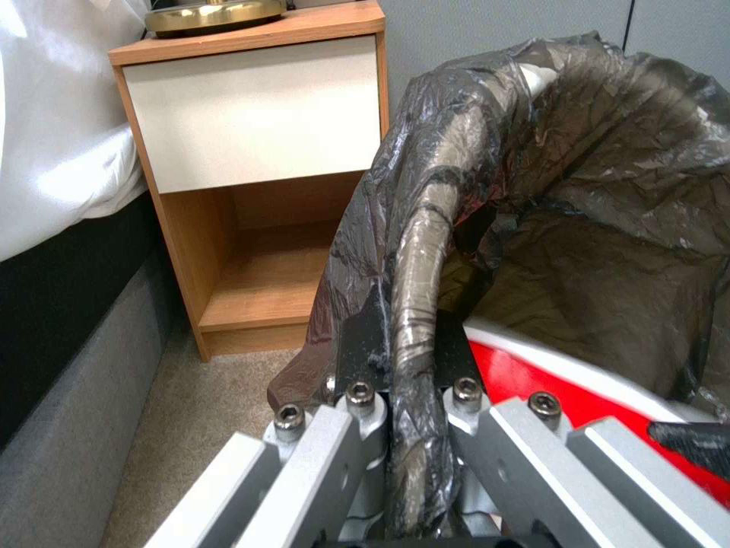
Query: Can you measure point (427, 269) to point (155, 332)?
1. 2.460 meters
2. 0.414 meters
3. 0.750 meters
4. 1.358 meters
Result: 3.
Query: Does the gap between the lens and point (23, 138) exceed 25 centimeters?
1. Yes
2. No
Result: 1.
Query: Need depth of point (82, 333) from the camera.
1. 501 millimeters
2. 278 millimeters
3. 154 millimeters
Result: 1.
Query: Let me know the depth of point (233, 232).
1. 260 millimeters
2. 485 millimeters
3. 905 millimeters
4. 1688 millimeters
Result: 3.
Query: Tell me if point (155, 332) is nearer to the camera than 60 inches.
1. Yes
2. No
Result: 1.
